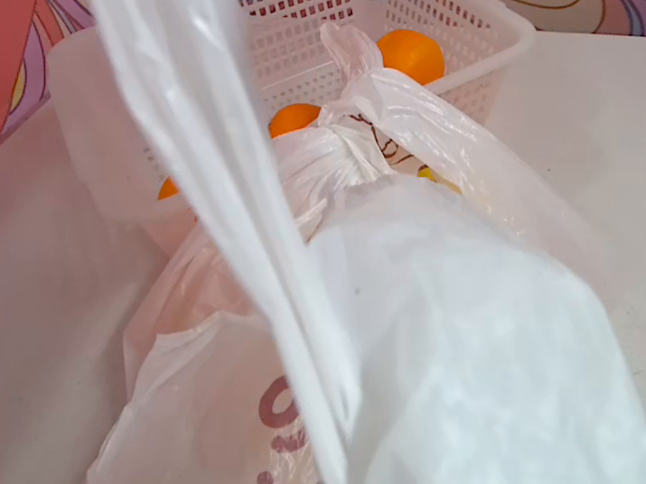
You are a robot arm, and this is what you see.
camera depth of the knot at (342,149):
303 millimetres
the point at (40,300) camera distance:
478 millimetres
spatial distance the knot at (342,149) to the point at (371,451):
242 millimetres
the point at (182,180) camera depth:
70 millimetres
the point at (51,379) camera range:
430 millimetres
